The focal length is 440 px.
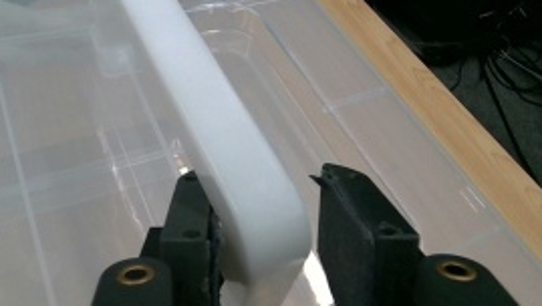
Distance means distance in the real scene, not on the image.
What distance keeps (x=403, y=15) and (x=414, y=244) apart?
67.33 inches

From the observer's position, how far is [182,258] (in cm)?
7.5

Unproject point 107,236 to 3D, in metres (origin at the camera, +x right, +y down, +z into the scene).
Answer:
(-0.101, 0.052, 0.261)

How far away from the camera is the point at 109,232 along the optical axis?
0.862 ft

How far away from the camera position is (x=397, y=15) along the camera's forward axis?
64.70 inches

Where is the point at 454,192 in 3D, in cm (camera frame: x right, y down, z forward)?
(15.3, 3.3, 37.8)

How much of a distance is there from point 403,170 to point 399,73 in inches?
5.58

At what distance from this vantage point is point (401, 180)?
1.219 feet

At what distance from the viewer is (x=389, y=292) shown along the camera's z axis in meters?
0.08

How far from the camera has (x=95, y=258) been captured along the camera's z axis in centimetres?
25.2

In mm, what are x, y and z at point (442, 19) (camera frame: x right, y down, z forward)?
(581, -456, 1562)

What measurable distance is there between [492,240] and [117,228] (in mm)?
292

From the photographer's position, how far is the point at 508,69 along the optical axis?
1694 millimetres

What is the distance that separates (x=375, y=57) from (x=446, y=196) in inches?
7.11

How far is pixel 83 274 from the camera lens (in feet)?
0.80

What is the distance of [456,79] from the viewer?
1595mm

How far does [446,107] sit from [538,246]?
15.6 cm
